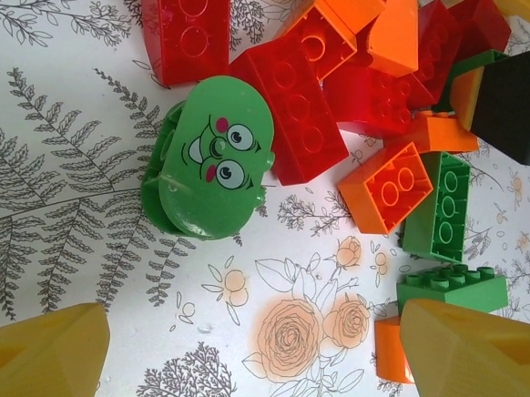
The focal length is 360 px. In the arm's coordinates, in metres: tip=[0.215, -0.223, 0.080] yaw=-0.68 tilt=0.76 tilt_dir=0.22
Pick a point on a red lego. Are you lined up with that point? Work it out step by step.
Red lego: pixel (184, 2)
Going straight down, the gripper lands at: (175, 284)
Offset right in the picture ≈ -0.007 m, ignoring height (the point only appears right of the landing spot because of the viewpoint)
Offset up in the picture ≈ 0.112 m
Picture right, in the arm's axes = (cos(yaw), sin(yaw)) = (cos(-0.68), sin(-0.68)) = (0.778, -0.629)
Picture up, in the arm's axes = (-sin(yaw), cos(yaw)) = (0.629, 0.778)
Move = offset right · picture right + offset up · picture up = -0.007 · (0.778, -0.629) + 0.112 · (0.629, 0.778) = (0.065, 0.092) m
New position = tip + move = (0.215, -0.223) + (0.065, 0.092) = (0.280, -0.131) m
Distance to move = √(0.065² + 0.092²) = 0.113 m
Lined up (within 0.02 m)? 0.113 ≥ 0.02, so no
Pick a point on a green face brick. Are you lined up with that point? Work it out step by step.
Green face brick: pixel (202, 191)
Going straight down, the gripper lands at: (175, 284)
Offset right in the picture ≈ -0.001 m
Offset up in the picture ≈ 0.038 m
Picture right, in the arm's axes = (cos(yaw), sin(yaw)) = (cos(-0.68), sin(-0.68)) = (0.778, -0.629)
Picture up, in the arm's axes = (-sin(yaw), cos(yaw)) = (0.629, 0.778)
Move = offset right · picture right + offset up · picture up = -0.001 · (0.778, -0.629) + 0.038 · (0.629, 0.778) = (0.023, 0.030) m
New position = tip + move = (0.215, -0.223) + (0.023, 0.030) = (0.238, -0.193) m
Distance to move = √(0.023² + 0.030²) = 0.038 m
Lined up (within 0.02 m)? 0.038 ≥ 0.02, so no
